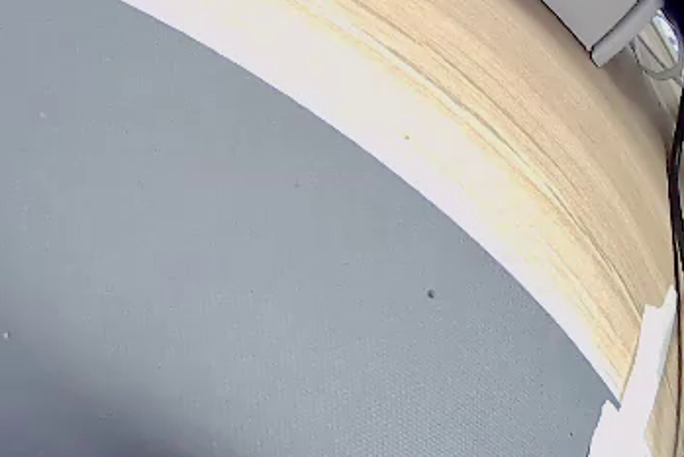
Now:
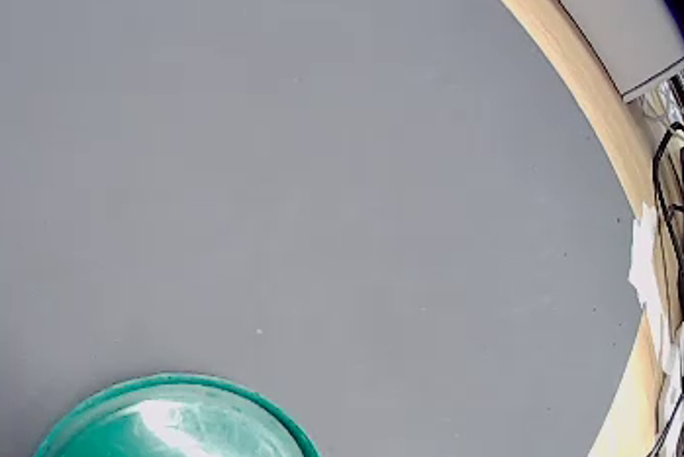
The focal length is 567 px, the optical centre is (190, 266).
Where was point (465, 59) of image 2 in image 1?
out of view
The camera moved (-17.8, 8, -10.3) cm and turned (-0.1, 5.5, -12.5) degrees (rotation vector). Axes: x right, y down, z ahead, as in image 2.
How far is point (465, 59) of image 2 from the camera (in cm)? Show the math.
Same point in image 1: out of view, so can't triangulate
Depth ≈ 18.5 cm
